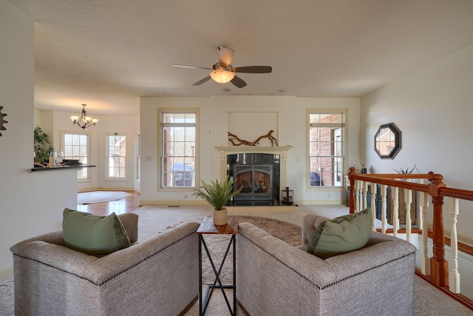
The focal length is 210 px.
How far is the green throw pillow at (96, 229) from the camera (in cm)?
119.7
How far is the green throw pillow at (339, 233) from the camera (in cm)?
114.6
